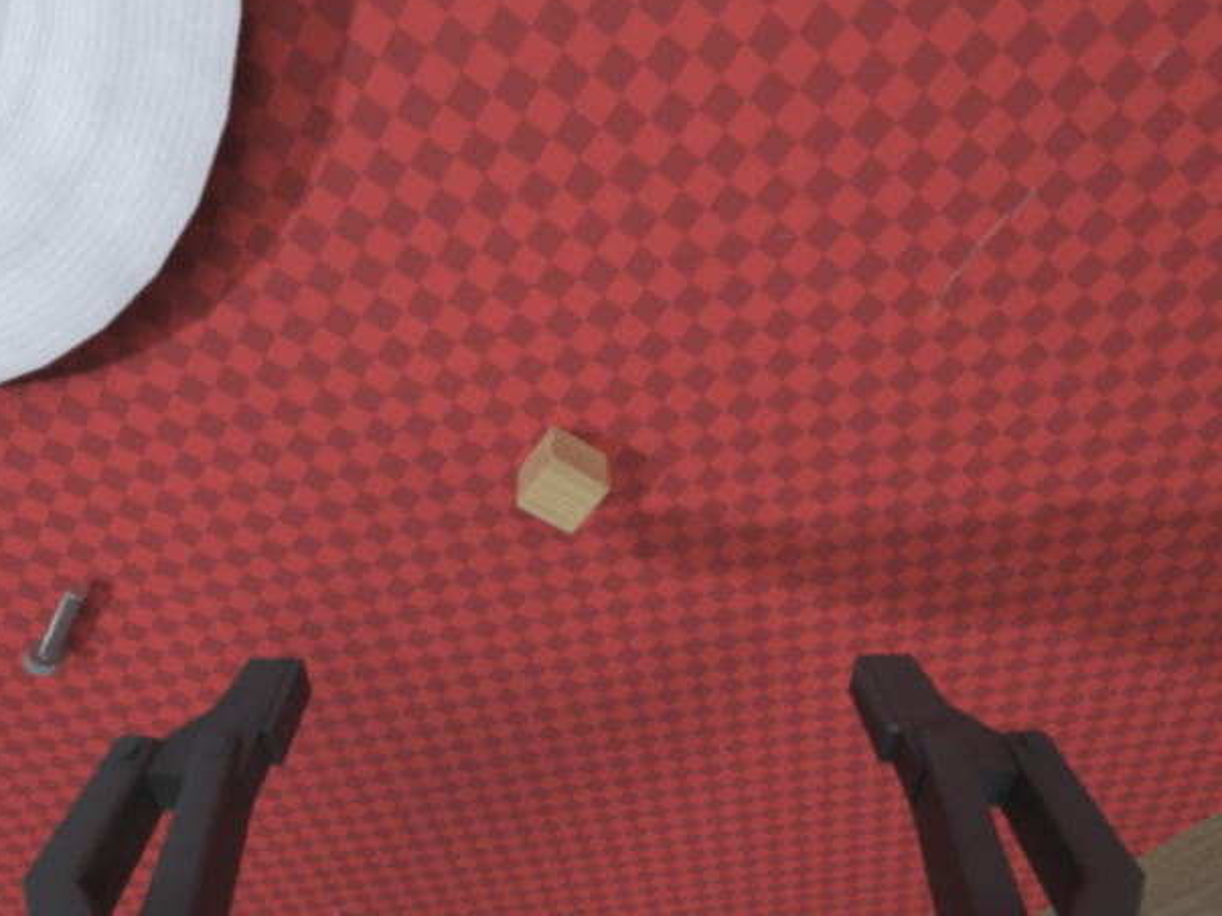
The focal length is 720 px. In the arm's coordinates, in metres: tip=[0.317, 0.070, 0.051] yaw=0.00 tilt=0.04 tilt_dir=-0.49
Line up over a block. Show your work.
Block: at (562, 481)
Where the gripper would land: (570, 498)
Offset right in the picture ≈ -0.002 m
Offset up in the picture ≈ 0.005 m
Picture right, in the arm's axes = (cos(yaw), sin(yaw)) = (cos(0.00), sin(0.00)) = (1.000, 0.000)
Picture up, in the arm's axes = (-sin(yaw), cos(yaw)) = (0.000, 1.000)
Move = offset right × picture right + offset up × picture up = -0.002 × (1.000, 0.000) + 0.005 × (0.000, 1.000) = (-0.002, 0.005) m
New position = tip + move = (0.317, 0.070) + (-0.002, 0.005) = (0.315, 0.075) m
Length of the move = √((-0.002)² + 0.005²) = 0.005 m
Lined up before the move (within 0.02 m)? 0.005 < 0.02, so yes
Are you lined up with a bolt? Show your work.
Bolt: at (55, 639)
Where the gripper would land: (570, 498)
Offset right in the picture ≈ -0.165 m
Offset up in the picture ≈ -0.057 m
Picture right, in the arm's axes = (cos(yaw), sin(yaw)) = (cos(0.00), sin(0.00)) = (1.000, 0.000)
Picture up, in the arm's axes = (-sin(yaw), cos(yaw)) = (0.000, 1.000)
Move = offset right × picture right + offset up × picture up = -0.165 × (1.000, 0.000) + (-0.057) × (0.000, 1.000) = (-0.165, -0.057) m
New position = tip + move = (0.317, 0.070) + (-0.165, -0.057) = (0.152, 0.013) m
Length of the move = √((-0.165)² + (-0.057)²) = 0.175 m
Lined up (within 0.02 m)? 0.175 ≥ 0.02, so no
